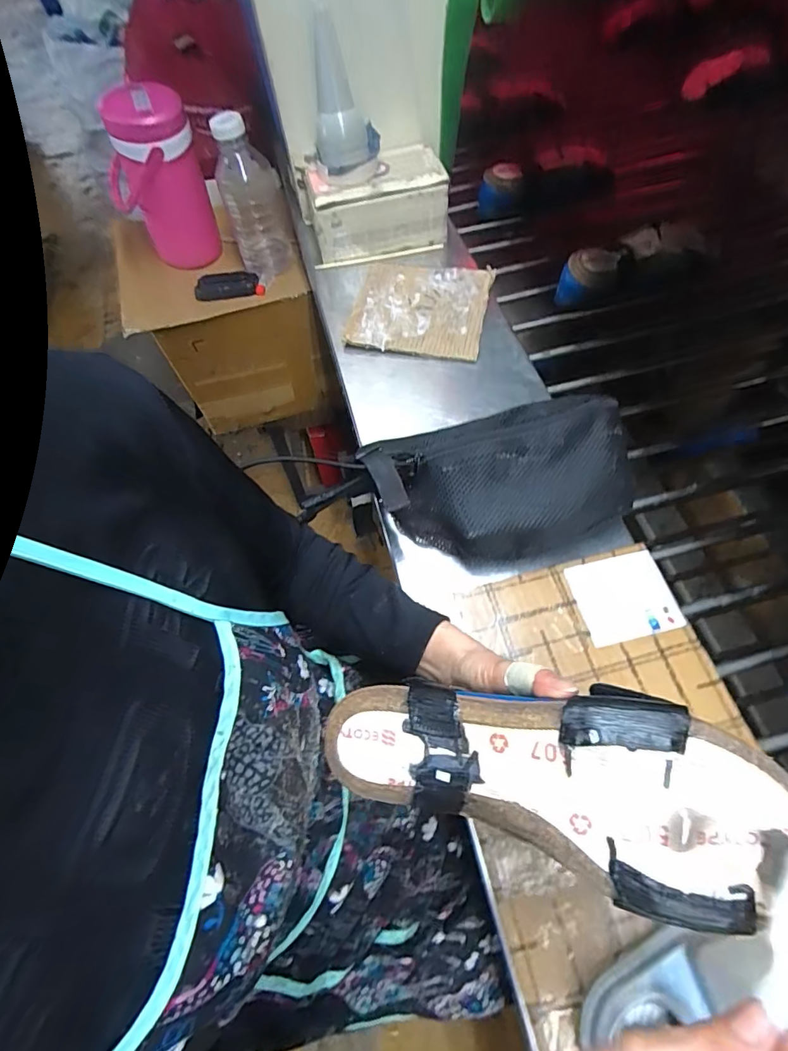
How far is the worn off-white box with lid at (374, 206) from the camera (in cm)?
70.8
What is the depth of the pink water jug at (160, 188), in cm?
80.5
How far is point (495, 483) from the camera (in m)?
0.414
